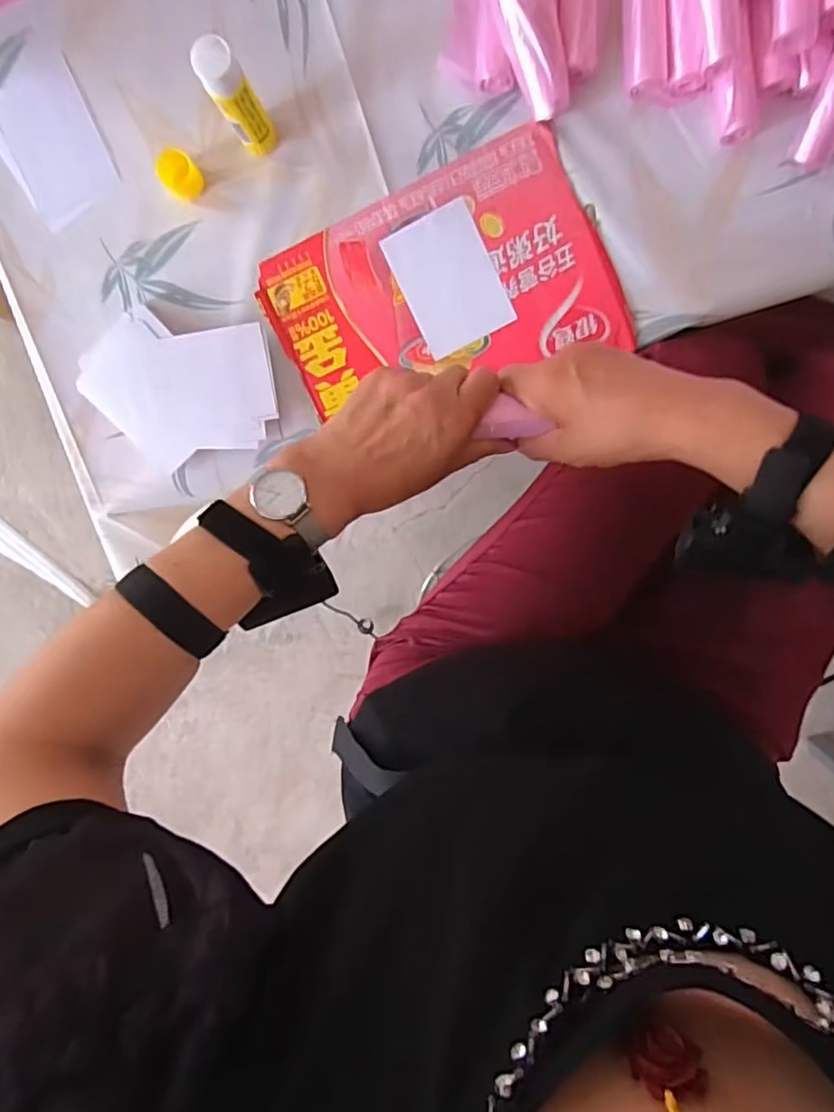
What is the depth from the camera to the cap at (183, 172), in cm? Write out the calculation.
Opposite edges: (158, 153), (201, 197)
Actual size across the view ~ 5.2 cm
Apparent size = sqrt((201 - 158)**2 + (197 - 153)**2) = 62 px
Focal length ~ 600 px
Depth = focal length * actual size / apparent size = 600 * 5.2 / 62 = 50.3 cm
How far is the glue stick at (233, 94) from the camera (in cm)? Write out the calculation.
Opposite edges: (199, 37), (266, 155)
Actual size across the view ~ 10.4 cm
Apparent size = sqrt((266 - 199)**2 + (155 - 37)**2) = 136 px
Depth = focal length * actual size / apparent size = 600 * 10.4 / 136 = 45.9 cm
